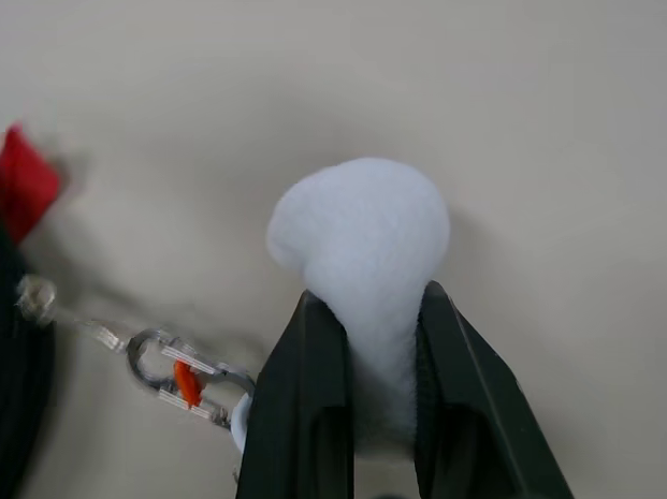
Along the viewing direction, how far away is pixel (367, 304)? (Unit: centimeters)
6.7 centimeters
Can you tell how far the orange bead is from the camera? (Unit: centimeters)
10.8 centimeters
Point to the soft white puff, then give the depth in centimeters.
(363, 253), 6.9 centimeters
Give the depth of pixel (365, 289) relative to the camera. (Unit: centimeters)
6.7 centimeters
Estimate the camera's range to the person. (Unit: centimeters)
not in view
